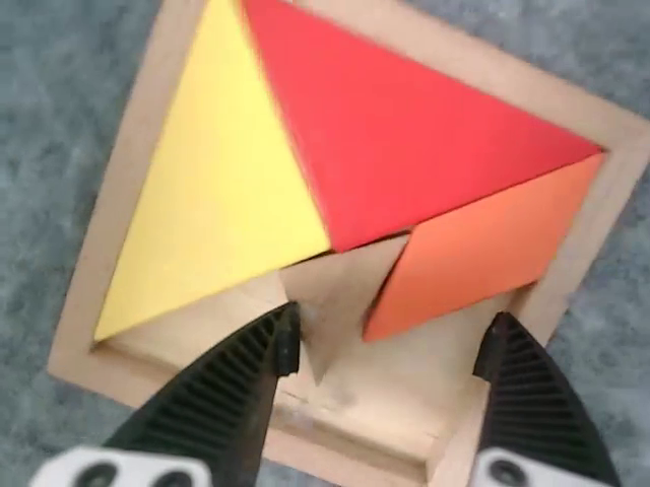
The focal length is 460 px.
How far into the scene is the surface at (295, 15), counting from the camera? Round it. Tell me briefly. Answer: Depth: 11 cm.
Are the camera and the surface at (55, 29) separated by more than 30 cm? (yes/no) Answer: no
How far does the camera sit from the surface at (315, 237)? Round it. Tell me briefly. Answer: The depth is 12 cm.
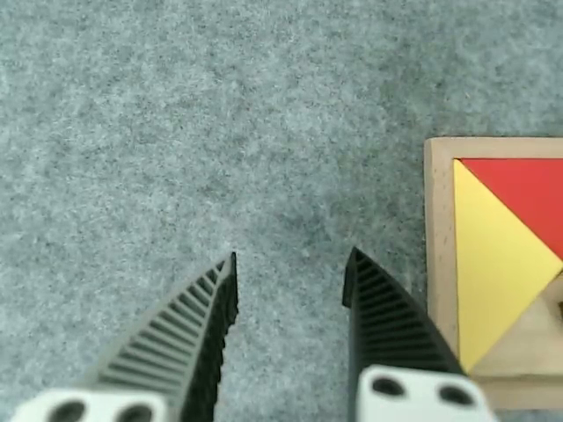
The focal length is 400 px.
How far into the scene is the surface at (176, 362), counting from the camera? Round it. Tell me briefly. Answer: Depth: 8 cm.
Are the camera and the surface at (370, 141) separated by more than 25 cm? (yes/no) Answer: no
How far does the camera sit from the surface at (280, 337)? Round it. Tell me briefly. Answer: The depth is 18 cm.
